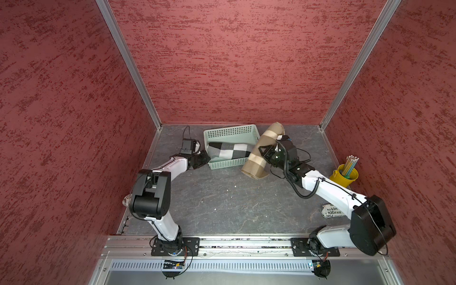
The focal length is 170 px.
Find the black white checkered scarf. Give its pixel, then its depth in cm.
(217, 151), 101.0 cm
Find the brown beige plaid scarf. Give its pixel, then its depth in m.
(255, 166), 0.783 m
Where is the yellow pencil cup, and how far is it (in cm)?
(336, 176), 89.1 cm
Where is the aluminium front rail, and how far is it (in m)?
(245, 257), 0.740 m
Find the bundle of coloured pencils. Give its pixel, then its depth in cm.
(352, 160), 84.4 cm
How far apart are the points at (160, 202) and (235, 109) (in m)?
0.81
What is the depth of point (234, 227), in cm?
80.9
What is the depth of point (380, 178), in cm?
78.6
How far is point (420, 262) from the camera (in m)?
0.62
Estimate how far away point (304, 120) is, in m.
1.24
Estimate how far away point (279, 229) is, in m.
0.81
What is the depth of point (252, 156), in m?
0.81
